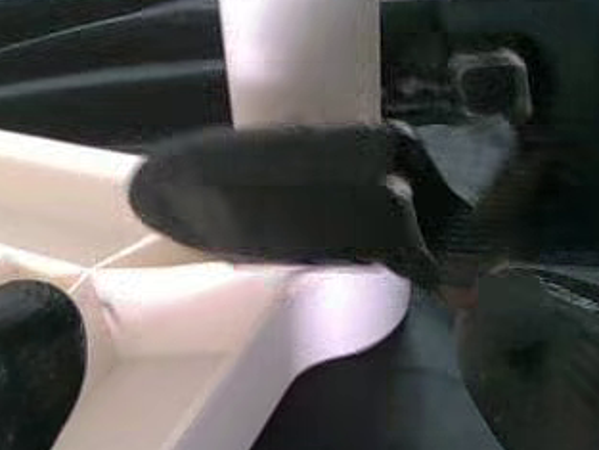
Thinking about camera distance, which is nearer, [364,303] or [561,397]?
[561,397]

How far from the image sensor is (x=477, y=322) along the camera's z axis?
3.92 inches

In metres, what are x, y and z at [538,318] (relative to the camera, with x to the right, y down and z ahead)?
(0.025, 0.010, 0.086)

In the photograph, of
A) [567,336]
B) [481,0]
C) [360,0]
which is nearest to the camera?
[567,336]

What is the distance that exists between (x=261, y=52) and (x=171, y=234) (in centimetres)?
4.7

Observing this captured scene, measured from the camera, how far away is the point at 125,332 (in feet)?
0.690

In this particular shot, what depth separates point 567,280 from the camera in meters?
0.091

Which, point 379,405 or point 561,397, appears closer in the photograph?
point 561,397

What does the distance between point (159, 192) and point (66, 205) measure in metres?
0.110

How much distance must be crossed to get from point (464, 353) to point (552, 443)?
0.075 feet

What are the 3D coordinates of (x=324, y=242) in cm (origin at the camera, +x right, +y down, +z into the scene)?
(0.5, 0.4, 15.8)

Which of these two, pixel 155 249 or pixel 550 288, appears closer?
pixel 550 288

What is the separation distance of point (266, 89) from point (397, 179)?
6.0 cm

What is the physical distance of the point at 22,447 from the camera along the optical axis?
77 mm

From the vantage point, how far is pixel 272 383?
203mm

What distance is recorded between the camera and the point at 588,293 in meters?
0.086

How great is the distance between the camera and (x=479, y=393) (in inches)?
3.93

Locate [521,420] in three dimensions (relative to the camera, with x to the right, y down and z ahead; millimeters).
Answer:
(25, 22, 90)

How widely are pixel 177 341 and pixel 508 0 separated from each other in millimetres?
122

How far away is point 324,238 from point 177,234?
1.54 inches

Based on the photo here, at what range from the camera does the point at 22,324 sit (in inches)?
3.23

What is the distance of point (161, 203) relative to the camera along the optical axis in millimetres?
173

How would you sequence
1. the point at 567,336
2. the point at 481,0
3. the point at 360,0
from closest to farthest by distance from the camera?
the point at 567,336
the point at 481,0
the point at 360,0
